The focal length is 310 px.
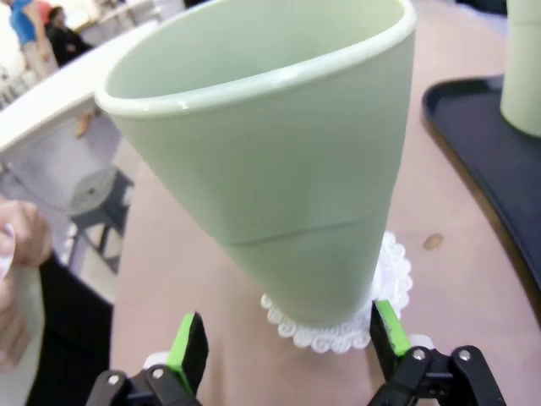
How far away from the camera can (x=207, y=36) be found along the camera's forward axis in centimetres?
10.9

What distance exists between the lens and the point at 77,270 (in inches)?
57.11

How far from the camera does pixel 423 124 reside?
10.07 inches

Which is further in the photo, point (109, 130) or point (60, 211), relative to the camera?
point (109, 130)

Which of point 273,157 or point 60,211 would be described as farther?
point 60,211

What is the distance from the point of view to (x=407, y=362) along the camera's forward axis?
85 mm

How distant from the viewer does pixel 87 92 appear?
62.9 cm

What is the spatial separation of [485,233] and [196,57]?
20.5 cm

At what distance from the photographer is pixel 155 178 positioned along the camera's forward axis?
0.982 ft

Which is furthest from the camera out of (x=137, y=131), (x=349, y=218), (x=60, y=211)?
(x=60, y=211)

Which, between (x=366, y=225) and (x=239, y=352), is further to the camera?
(x=239, y=352)

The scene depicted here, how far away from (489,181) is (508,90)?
10.9 centimetres

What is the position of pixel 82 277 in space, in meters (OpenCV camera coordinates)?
(-0.995, 0.372, 1.407)

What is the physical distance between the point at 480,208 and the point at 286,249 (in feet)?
0.58

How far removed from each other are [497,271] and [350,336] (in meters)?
0.11

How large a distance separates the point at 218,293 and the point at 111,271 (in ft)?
4.69

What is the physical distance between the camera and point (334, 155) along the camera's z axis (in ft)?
0.22

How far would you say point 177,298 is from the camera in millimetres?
207

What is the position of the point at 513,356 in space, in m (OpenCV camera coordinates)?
(0.142, 0.086, 0.122)

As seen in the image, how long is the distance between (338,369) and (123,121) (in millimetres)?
160

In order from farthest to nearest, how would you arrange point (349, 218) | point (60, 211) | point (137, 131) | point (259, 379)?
point (60, 211) → point (259, 379) → point (349, 218) → point (137, 131)

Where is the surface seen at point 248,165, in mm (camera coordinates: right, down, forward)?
(-4, -9, 66)

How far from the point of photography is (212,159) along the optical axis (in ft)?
0.21
